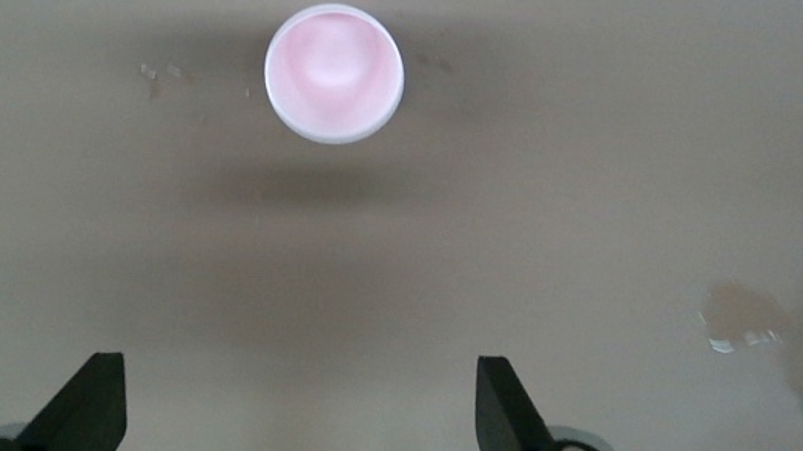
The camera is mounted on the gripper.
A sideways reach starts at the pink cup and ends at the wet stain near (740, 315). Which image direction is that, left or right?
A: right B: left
A
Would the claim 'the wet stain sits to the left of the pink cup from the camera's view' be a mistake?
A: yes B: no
A
